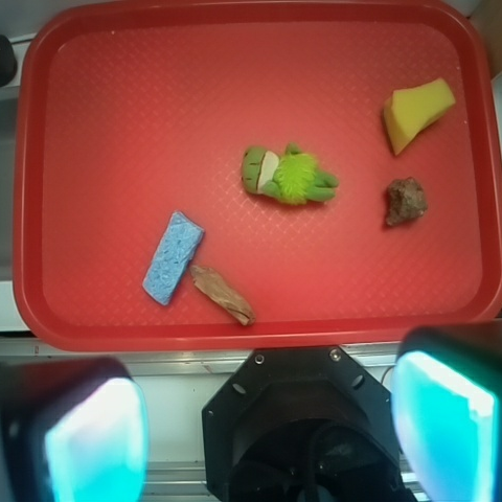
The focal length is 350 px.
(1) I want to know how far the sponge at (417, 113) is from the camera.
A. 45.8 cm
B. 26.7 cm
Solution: B
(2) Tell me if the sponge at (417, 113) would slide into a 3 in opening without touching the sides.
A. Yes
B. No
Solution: A
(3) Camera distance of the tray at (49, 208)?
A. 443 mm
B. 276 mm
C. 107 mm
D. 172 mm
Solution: B
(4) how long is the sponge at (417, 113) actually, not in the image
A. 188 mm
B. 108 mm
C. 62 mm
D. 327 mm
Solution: C
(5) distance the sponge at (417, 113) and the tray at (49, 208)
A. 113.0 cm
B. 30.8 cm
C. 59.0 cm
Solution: B
